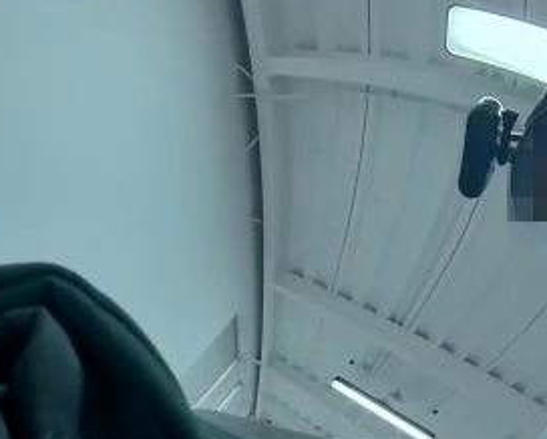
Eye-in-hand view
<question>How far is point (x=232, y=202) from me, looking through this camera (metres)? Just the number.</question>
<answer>2.27</answer>
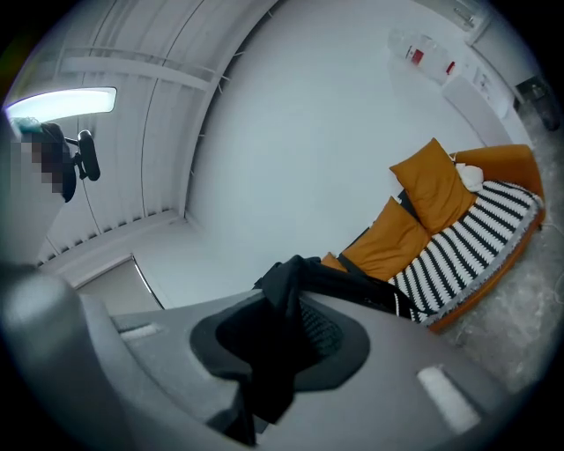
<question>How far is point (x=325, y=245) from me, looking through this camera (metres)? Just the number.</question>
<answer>1.21</answer>
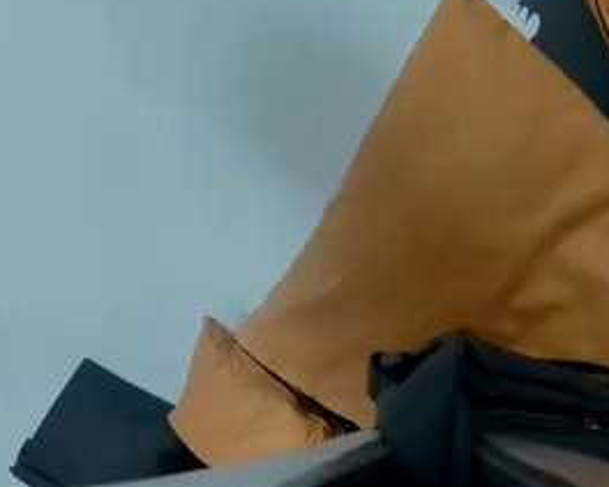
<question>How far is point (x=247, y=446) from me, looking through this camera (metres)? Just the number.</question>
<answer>0.66</answer>
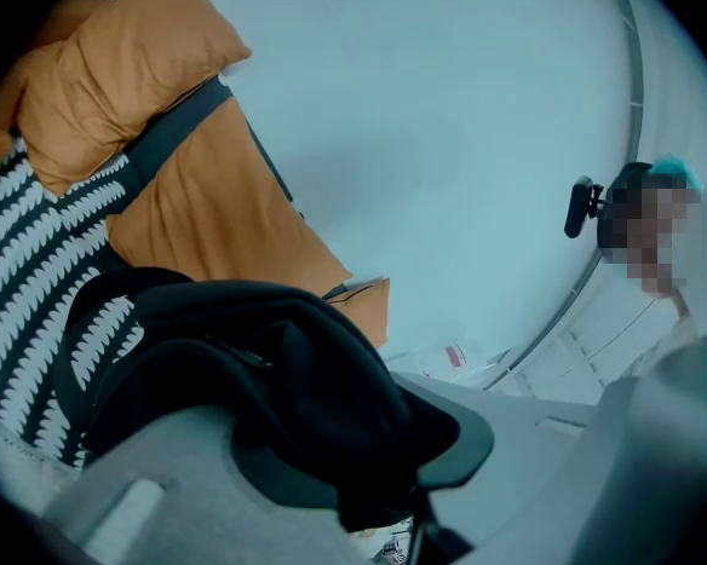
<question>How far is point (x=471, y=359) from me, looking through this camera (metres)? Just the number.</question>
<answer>1.13</answer>
